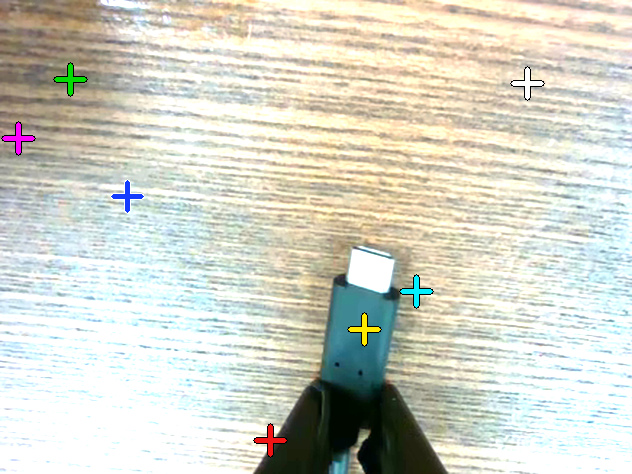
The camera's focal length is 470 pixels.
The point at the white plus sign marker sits 8 cm from the camera.
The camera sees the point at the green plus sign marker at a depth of 8 cm.
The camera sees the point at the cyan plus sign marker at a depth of 9 cm.
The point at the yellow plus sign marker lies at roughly 9 cm from the camera.
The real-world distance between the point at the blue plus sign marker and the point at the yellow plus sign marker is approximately 5 cm.
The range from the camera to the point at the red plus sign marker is 10 cm.
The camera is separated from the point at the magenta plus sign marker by 9 cm.
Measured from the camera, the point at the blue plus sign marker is 9 cm away.
